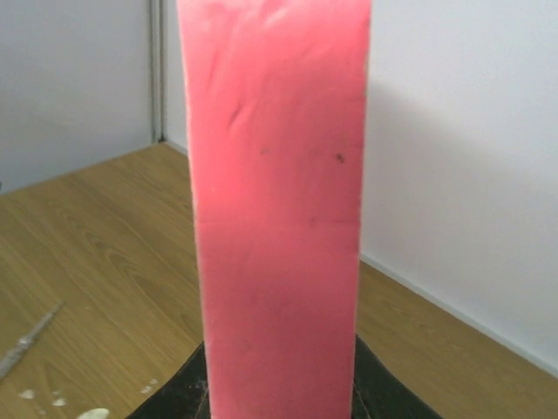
[request] Find the distance between the point at column 459, row 227 and the camera. No need to be exact. Reply in plain English.
[reply] It's 51 centimeters away.
[request] What's the spatial distance between the point at column 68, row 48 and the point at column 459, row 227? No need to be exact. Reply in plain English.
[reply] roughly 71 centimeters
[request] Which one is more distant from the lens: the point at column 386, row 226 or the point at column 463, row 140? Reply in plain English.
[reply] The point at column 386, row 226, by depth.
[request] I want to know how far the point at column 78, row 188 is from the point at column 427, row 209. No need to be exact. Reply in plain English.
[reply] About 60 centimeters, straight-line.
[request] Give me the depth of the point at column 78, row 188. No need to be exact. Reply in plain English.
[reply] I'd say 62 centimeters.
